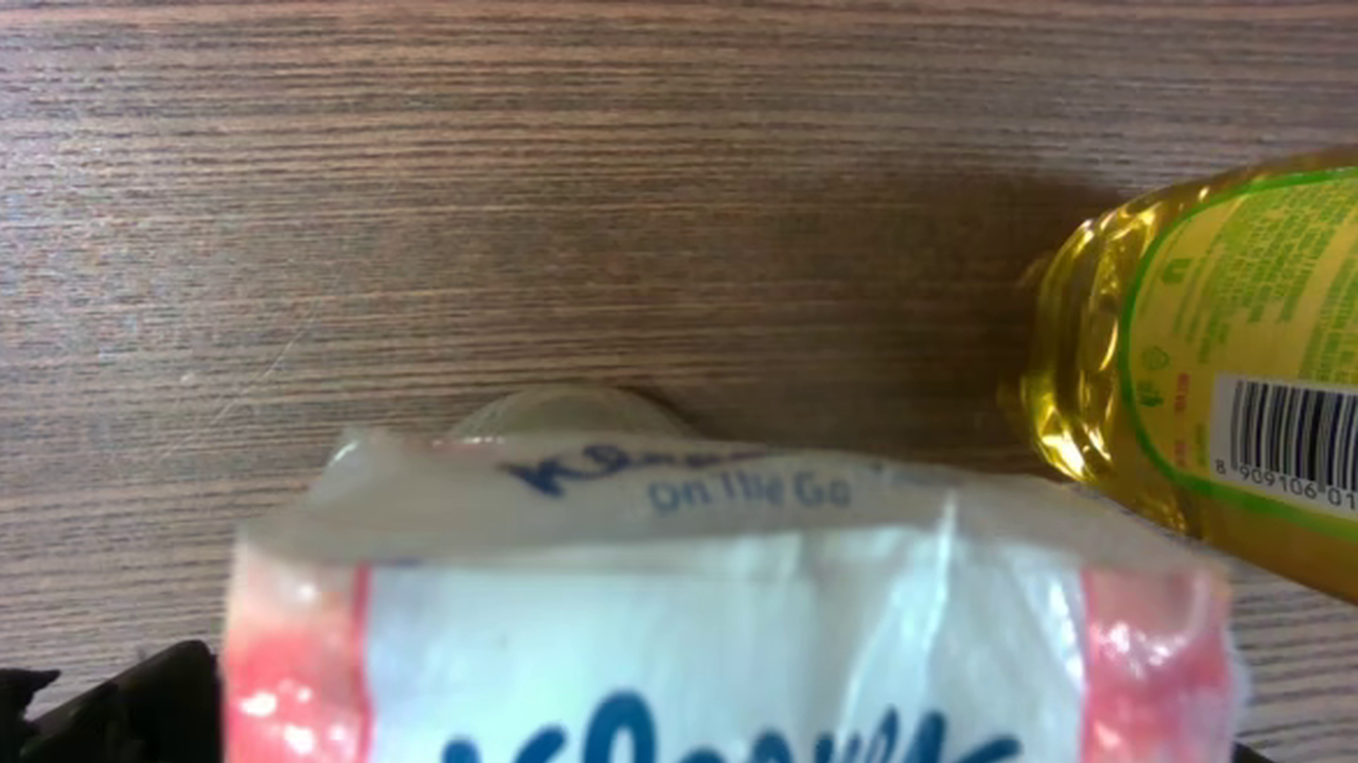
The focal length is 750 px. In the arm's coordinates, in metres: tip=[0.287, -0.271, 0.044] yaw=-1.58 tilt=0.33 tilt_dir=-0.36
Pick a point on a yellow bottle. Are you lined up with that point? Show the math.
Yellow bottle: pixel (1185, 394)
Spot straight below the gripper: (583, 547)
Offset right in the picture ≈ 0.090 m
Offset up in the picture ≈ 0.035 m
Picture right, in the arm's axes = (cos(yaw), sin(yaw)) = (cos(-1.58), sin(-1.58)) = (-0.009, -1.000)
Picture up, in the arm's axes = (-sin(yaw), cos(yaw)) = (1.000, -0.009)
Move = offset right × picture right + offset up × picture up = 0.090 × (-0.009, -1.000) + 0.035 × (1.000, -0.009) = (0.034, -0.090) m
Goal = tip + move = (0.287, -0.271) + (0.034, -0.090) = (0.321, -0.361) m
Distance to move = √(0.034² + (-0.090)²) = 0.096 m
Lined up (within 0.02 m)? 0.096 ≥ 0.02, so no
